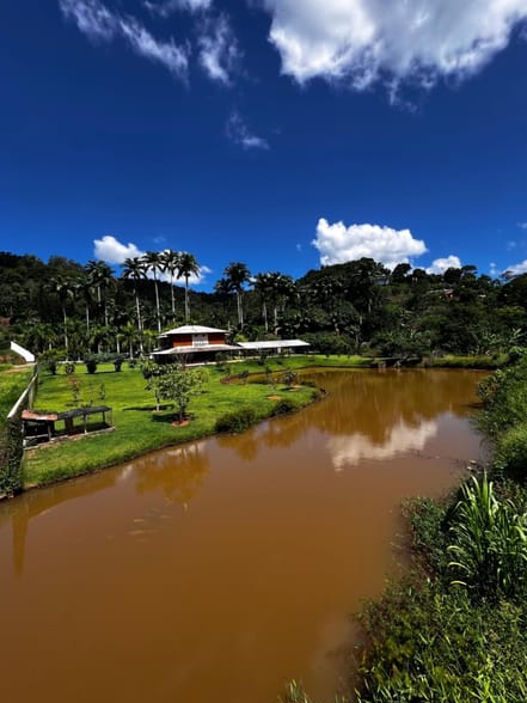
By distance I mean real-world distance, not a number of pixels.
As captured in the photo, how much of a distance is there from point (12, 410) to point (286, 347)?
121 ft

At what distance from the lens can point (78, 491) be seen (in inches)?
411

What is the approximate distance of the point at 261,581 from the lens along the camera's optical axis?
21.5ft

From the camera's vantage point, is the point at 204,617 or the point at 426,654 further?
the point at 204,617

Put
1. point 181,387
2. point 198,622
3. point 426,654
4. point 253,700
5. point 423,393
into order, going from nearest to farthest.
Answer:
point 426,654 → point 253,700 → point 198,622 → point 181,387 → point 423,393

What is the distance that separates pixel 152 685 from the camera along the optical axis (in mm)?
4703

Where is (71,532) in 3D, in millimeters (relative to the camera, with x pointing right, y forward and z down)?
(-4602, 8433, 4319)

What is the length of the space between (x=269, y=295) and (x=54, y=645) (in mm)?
59674

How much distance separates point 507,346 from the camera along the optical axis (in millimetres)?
34505

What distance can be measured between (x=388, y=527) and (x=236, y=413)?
30.0ft

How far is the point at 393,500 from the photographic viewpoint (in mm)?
9263

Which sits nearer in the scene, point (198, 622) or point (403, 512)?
point (198, 622)

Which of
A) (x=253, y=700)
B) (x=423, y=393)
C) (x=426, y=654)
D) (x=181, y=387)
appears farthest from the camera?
(x=423, y=393)

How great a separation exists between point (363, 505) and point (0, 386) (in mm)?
20084

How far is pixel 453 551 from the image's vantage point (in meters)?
5.52

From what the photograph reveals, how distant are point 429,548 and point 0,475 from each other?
1079 cm

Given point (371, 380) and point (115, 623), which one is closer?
point (115, 623)

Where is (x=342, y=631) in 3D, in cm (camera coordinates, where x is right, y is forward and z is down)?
(118, 539, 420)

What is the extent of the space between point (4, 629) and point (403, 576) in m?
6.66

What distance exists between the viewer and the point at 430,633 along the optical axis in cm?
399

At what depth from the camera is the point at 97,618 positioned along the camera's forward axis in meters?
5.86

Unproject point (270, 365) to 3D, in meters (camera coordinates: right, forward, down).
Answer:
(0.76, 38.96, 1.49)

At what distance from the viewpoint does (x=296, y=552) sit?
7.33 meters
